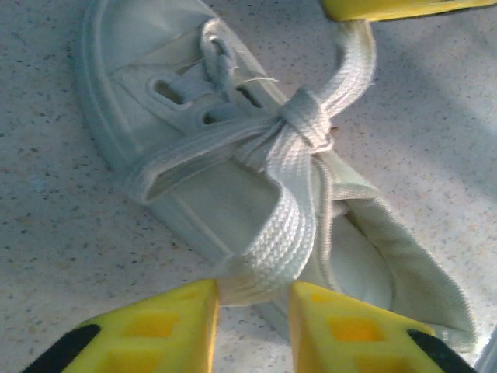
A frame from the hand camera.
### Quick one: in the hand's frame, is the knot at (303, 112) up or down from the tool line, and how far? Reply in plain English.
The gripper should go 0.048 m up.

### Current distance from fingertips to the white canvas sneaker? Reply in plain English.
0.057 m away.

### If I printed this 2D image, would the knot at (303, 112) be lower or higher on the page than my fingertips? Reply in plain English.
The knot at (303, 112) is higher in the 2D image.

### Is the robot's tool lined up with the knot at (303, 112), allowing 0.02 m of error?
no

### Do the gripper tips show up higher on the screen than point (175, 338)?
Yes.

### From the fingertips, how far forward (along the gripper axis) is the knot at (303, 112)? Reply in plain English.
Roughly 0.039 m.

